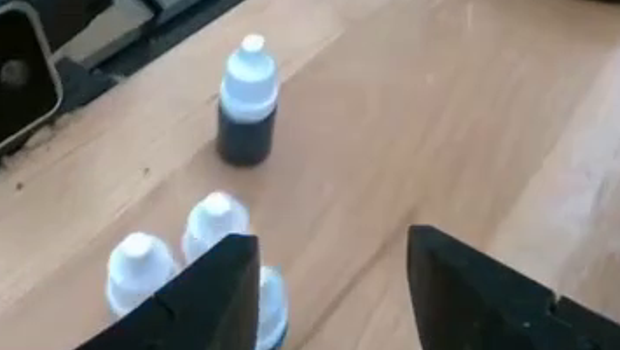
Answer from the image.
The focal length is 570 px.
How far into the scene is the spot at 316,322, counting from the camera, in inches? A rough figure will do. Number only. 6
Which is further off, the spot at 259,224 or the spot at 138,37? spot at 138,37
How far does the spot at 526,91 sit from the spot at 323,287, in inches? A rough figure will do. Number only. 5
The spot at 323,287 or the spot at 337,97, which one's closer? spot at 323,287
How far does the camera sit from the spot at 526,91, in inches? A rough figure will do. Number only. 9
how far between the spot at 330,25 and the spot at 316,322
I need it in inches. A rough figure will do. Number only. 5
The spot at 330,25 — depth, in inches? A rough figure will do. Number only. 10
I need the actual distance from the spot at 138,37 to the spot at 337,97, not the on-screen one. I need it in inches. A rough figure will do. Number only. 3
